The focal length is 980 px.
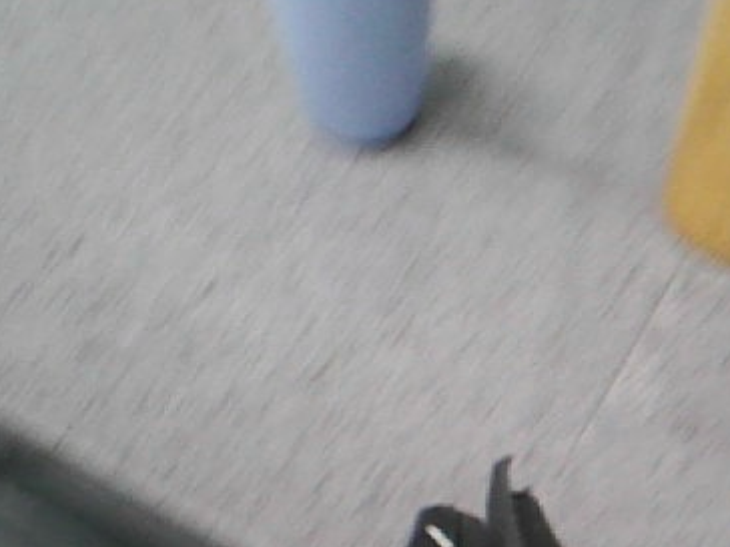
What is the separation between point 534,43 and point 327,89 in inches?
5.62

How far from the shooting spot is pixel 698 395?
362mm

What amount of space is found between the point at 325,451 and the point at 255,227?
124 millimetres

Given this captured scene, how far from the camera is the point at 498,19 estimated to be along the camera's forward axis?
0.545 metres

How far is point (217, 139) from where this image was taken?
0.487 m

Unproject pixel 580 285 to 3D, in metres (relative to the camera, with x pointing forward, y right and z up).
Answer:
(0.405, 0.090, -0.005)

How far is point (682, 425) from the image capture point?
354 millimetres

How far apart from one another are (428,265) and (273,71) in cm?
16.2

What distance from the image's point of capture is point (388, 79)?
0.443 meters

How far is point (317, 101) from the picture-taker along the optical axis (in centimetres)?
45.5

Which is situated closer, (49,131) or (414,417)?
(414,417)

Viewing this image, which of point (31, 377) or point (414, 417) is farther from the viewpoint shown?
point (31, 377)

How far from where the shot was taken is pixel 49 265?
1.427ft

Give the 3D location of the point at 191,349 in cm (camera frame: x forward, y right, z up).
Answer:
(39.7, -6.8, -3.0)

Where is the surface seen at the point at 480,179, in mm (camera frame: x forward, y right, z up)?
(456, 53, 44)

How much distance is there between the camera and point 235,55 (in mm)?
534

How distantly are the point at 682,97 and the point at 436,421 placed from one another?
23.2cm

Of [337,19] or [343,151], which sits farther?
[343,151]

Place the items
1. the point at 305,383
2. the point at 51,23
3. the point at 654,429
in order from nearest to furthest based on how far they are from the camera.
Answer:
the point at 654,429 → the point at 305,383 → the point at 51,23

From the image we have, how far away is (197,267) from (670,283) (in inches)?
7.85

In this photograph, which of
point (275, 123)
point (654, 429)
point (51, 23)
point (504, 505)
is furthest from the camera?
point (51, 23)

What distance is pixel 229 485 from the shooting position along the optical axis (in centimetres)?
35.3

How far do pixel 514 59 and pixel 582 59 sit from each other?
0.118ft
